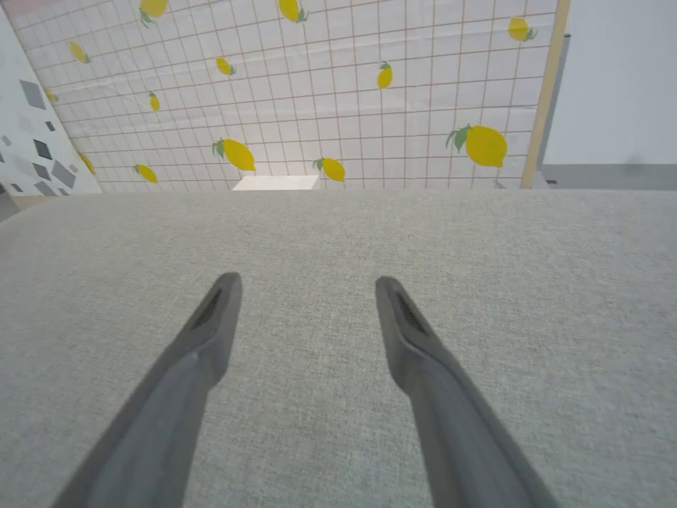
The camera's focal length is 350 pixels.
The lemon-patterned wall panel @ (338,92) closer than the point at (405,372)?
no
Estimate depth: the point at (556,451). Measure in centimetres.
13.8 cm
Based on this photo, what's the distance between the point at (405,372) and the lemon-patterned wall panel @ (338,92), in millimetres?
768 mm
